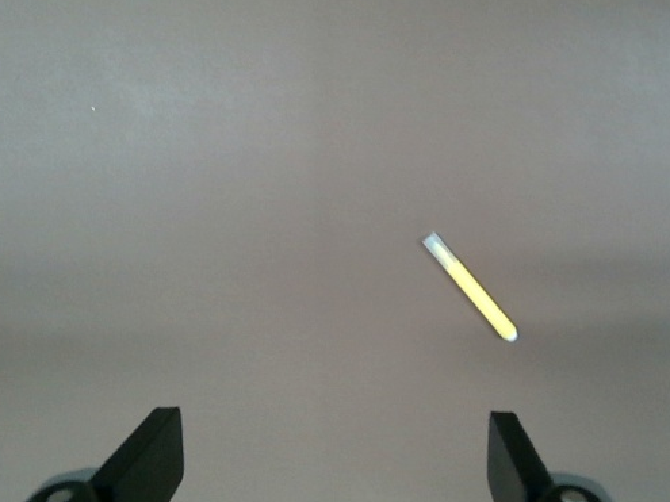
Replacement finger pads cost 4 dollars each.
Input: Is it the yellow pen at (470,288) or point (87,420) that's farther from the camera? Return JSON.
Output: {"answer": "point (87,420)"}
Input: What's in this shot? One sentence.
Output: A slim yellow stick-shaped object with a pale, clear-looking end lies on a plain greyish surface, with two dark gripper fingers at the bottom edge.
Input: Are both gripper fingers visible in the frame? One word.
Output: Yes
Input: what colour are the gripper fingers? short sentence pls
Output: The gripper fingers are black.
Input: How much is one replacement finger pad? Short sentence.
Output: One replacement finger pad costs 4 dollars.
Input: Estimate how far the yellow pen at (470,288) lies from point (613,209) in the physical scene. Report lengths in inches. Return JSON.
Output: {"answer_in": 6.2}
